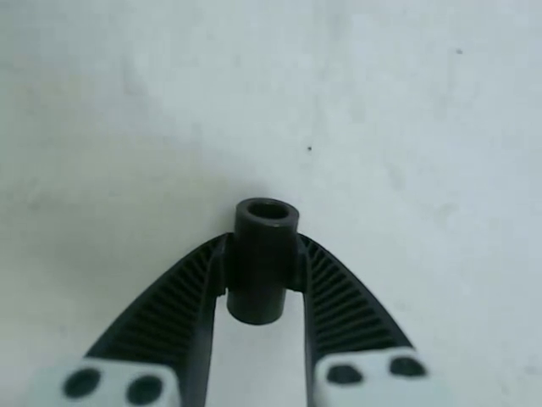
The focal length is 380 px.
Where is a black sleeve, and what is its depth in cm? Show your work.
Position in the image: (260, 271)
Opposite edges: (266, 197), (266, 324)
Span in pixels = 324 - 197 = 127 px
True span ~ 4.0 cm
Depth = focal length * true span / span in pixels = 380 * 4.0 / 127 = 12.0 cm
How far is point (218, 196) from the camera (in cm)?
12.1
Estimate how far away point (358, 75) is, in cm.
11.1
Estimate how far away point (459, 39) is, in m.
0.108
